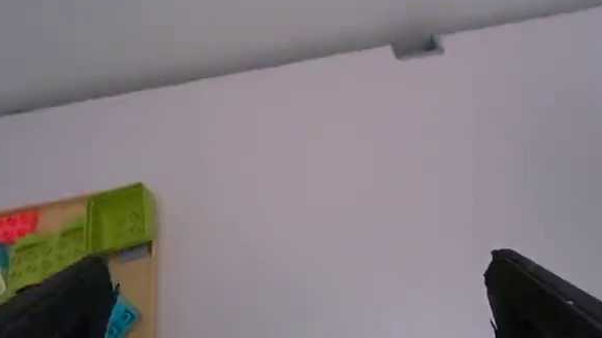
The sideways correction needed to align the end effector with the green block near 119,213 is 19.2cm left.
From where the picture was taken, the green block near 119,213 is about 42.8cm away.
